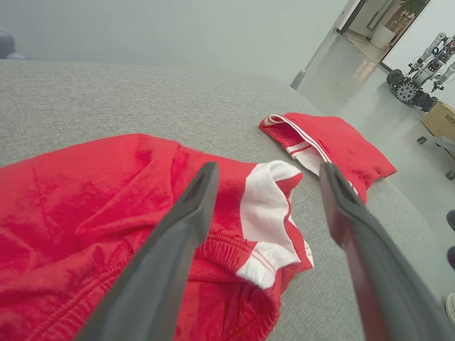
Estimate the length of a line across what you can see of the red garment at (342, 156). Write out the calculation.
Physical span ≈ 16.9 cm
Edge pixels: (285, 114), (374, 181)
Span in the image = √((374 - 285)² + (181 - 114)²) = 111 px
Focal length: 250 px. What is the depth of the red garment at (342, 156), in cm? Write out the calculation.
Distance from the camera = focal length × physical span / span in the image = 250 × 16.9 / 111 = 38.1 cm
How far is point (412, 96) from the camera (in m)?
3.174
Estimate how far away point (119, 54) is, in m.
0.600
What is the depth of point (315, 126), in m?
0.390
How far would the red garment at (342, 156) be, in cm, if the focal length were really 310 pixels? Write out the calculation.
Distance from the camera = focal length × physical span / span in the image = 310 × 16.9 / 111 = 47.2 cm
